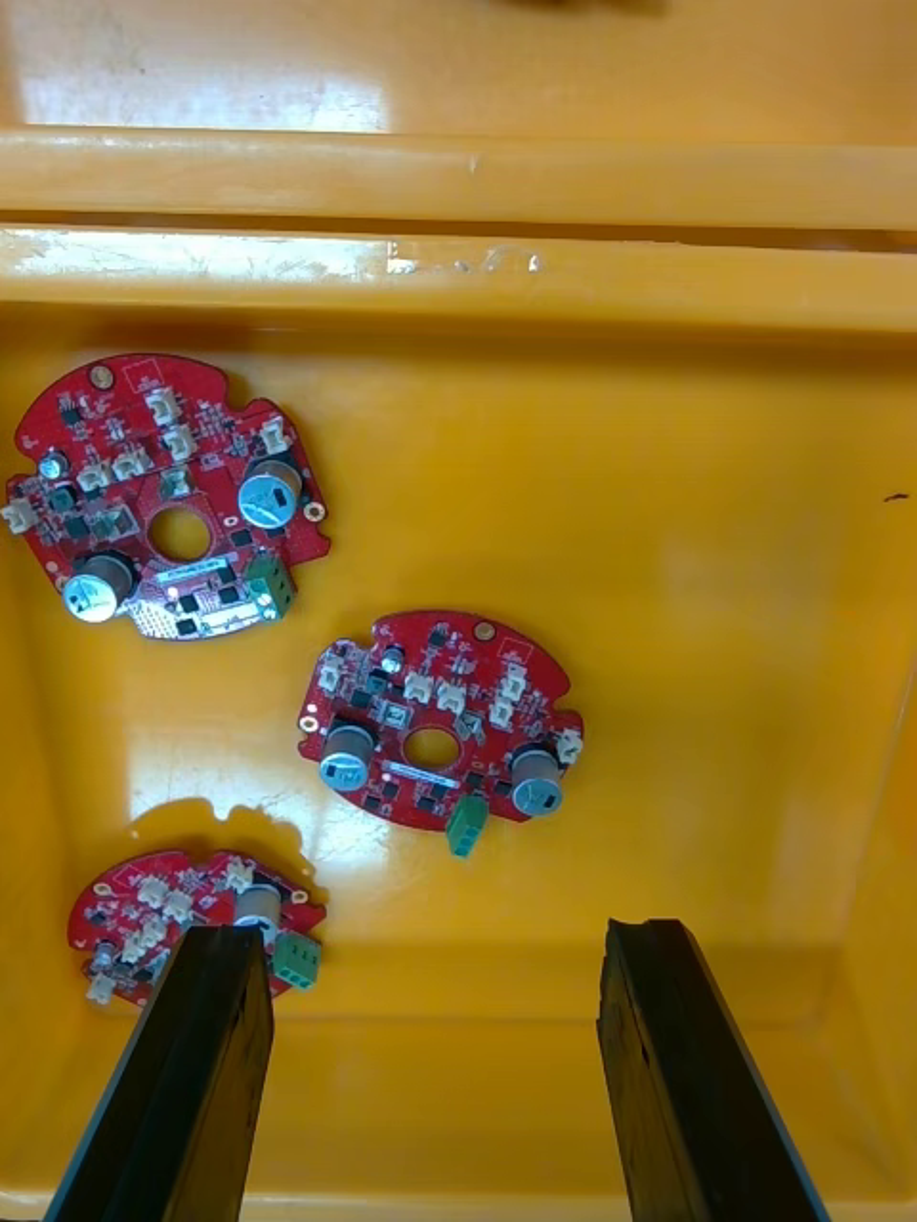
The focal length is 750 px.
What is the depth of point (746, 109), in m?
0.20
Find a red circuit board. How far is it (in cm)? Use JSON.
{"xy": [469, 669], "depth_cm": 23.8}
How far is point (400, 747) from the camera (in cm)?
25.7
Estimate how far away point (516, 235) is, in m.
0.15
